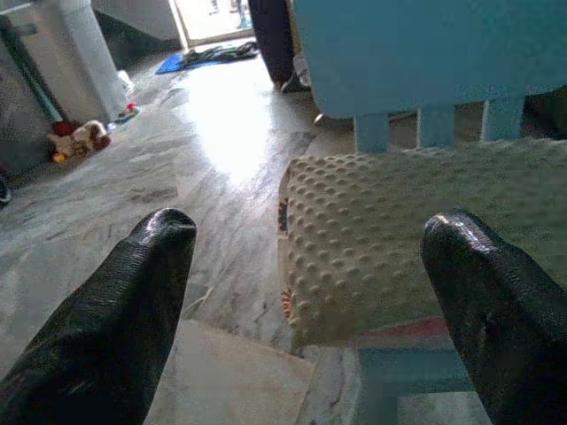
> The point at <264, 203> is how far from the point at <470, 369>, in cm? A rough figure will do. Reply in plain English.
The actual distance between the point at <470, 369> and the point at <264, 203> is close to 104 cm.
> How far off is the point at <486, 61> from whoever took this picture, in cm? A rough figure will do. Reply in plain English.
The point at <486, 61> lies at roughly 46 cm from the camera.
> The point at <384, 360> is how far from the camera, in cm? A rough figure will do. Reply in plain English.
The distance between the lens and the point at <384, 360> is 40 cm.
